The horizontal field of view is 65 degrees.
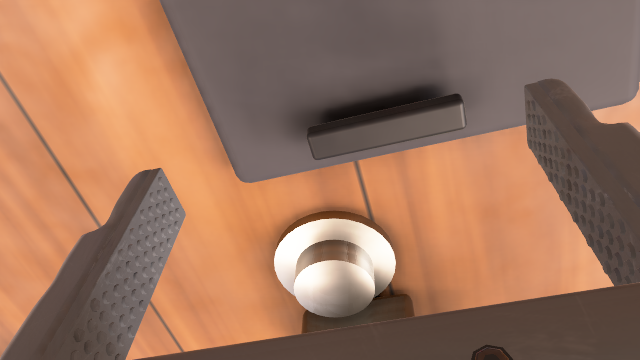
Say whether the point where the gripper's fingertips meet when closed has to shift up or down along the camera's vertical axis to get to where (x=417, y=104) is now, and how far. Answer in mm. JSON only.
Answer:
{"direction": "up", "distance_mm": 19}

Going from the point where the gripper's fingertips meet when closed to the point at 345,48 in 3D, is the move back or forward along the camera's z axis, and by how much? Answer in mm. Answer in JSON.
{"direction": "forward", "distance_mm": 22}

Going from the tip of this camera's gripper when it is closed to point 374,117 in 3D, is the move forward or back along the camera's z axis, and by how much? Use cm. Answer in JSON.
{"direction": "forward", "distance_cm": 2.4}

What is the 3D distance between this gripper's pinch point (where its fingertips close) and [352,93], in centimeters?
4.0

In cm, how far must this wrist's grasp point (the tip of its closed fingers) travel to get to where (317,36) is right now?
4.7

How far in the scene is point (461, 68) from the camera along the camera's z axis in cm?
17.9

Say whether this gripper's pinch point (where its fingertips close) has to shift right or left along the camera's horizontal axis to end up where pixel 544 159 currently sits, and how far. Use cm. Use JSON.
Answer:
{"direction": "right", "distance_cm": 5.3}

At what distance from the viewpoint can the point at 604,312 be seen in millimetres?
60

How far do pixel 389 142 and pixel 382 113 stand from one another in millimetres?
11

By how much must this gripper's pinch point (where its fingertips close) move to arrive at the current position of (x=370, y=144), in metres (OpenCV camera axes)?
(0.013, -0.005, 0.027)

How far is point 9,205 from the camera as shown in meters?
0.241

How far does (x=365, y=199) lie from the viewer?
231 mm

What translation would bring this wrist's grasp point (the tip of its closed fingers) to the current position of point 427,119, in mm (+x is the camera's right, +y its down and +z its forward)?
(32, -14, 21)

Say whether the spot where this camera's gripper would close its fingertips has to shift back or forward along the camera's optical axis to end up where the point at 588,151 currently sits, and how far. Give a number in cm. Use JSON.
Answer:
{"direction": "back", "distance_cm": 4.7}

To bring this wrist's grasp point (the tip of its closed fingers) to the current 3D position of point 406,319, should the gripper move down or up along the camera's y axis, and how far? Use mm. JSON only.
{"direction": "down", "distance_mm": 26}

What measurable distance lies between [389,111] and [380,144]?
12mm

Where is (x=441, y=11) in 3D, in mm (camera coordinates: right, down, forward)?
(41, -57, 168)

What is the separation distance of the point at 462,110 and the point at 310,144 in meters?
0.055

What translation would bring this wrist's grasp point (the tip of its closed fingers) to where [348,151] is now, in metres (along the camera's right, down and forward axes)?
(0.005, -0.003, 0.029)

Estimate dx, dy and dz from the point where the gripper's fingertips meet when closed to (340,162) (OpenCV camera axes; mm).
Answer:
(3, 0, 50)
